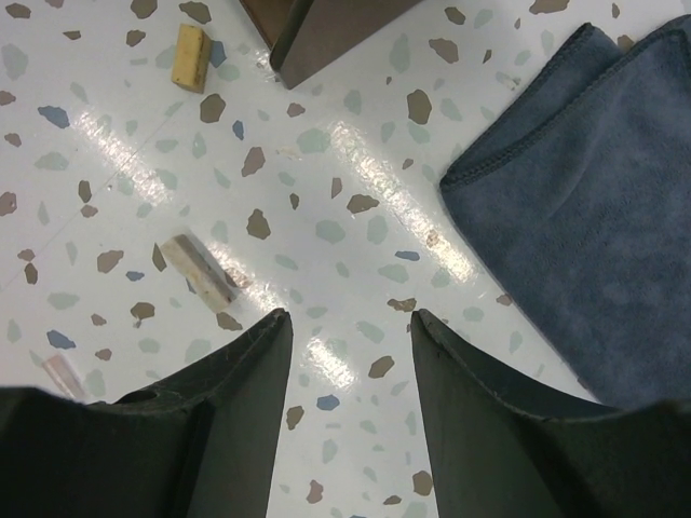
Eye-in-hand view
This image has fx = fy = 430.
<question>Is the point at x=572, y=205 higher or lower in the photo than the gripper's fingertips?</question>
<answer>The point at x=572, y=205 is higher in the photo.</answer>
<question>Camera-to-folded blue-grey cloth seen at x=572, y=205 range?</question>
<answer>10.7 in from the camera.</answer>
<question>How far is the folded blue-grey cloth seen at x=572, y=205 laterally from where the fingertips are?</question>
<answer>My estimate is 5.6 in to the right.</answer>
